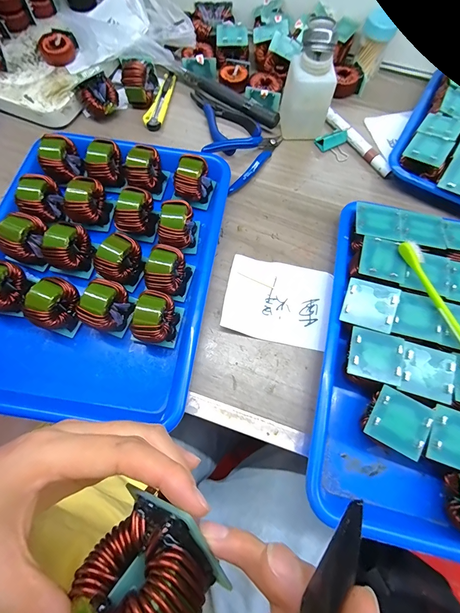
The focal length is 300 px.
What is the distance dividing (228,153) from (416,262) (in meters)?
0.28

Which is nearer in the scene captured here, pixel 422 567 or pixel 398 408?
pixel 398 408

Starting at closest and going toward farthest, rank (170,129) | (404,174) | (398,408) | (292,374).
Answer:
(398,408), (292,374), (404,174), (170,129)

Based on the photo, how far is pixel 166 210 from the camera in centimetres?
32.0

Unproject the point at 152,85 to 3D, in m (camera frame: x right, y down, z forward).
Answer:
(-0.114, -0.323, 0.433)

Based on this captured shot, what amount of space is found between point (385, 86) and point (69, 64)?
19.41 inches

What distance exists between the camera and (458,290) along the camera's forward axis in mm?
296

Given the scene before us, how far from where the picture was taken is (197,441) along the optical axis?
1.354 ft

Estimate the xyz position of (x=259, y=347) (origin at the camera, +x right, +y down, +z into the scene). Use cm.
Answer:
(3.1, 4.4, 31.6)

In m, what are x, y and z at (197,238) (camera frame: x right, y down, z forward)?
(-0.038, -0.081, 0.354)

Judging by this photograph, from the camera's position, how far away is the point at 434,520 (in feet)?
0.84

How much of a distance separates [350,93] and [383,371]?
440mm

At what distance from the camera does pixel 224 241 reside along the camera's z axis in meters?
0.36

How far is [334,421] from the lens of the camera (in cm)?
28.6

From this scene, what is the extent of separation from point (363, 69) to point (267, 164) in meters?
0.24

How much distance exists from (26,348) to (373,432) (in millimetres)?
342

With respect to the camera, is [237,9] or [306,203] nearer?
[306,203]

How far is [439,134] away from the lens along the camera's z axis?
367 millimetres

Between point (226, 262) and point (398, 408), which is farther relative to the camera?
point (226, 262)

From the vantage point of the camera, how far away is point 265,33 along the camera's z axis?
0.43m

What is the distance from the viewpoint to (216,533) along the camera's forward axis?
0.401 ft

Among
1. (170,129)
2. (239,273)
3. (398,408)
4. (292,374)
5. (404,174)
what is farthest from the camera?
(170,129)

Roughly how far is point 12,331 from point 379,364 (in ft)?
1.20
